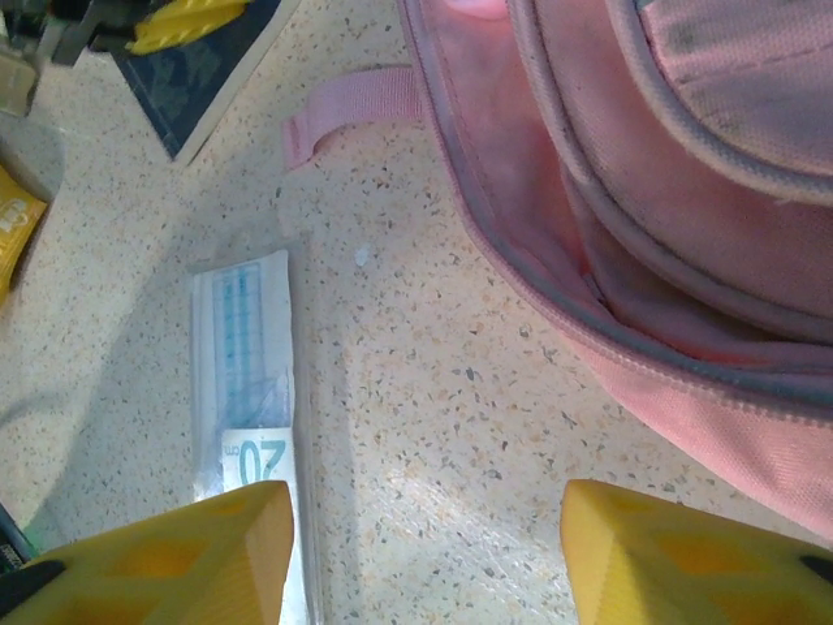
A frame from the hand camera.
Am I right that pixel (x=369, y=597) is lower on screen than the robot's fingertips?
Yes.
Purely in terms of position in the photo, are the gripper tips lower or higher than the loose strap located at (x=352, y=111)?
In the photo, the gripper tips appear lower than the loose strap located at (x=352, y=111).
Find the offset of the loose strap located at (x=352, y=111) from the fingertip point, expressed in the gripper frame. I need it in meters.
From the current fingertip position, the loose strap located at (x=352, y=111) is reached by moving 0.032 m left, 0.054 m up and 0.180 m forward.
